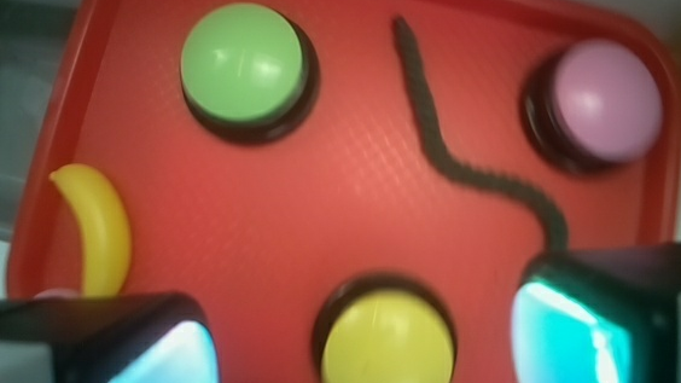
### Quick one: is the green button at 240,65 under 10 cm wide?
A. Yes B. No
A

### I'd like to know the distance between the green button at 240,65 and the yellow-topped button at 386,359.
A. 18 cm B. 36 cm
A

### How far is the yellow-topped button at 386,359 from where the picture was taken?
A. 35 cm B. 21 cm C. 13 cm
B

